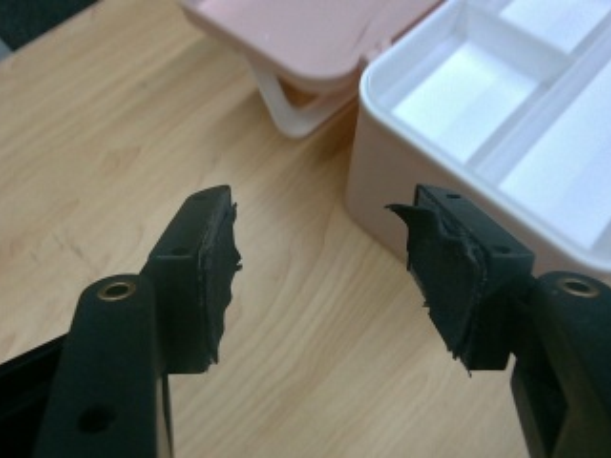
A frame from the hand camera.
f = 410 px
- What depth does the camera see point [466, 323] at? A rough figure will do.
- 9cm
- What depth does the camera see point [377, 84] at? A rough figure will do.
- 24cm
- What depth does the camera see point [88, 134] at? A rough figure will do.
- 36cm
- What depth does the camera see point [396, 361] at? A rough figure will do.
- 28cm
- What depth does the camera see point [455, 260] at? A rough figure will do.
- 9cm
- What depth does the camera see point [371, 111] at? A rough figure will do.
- 21cm
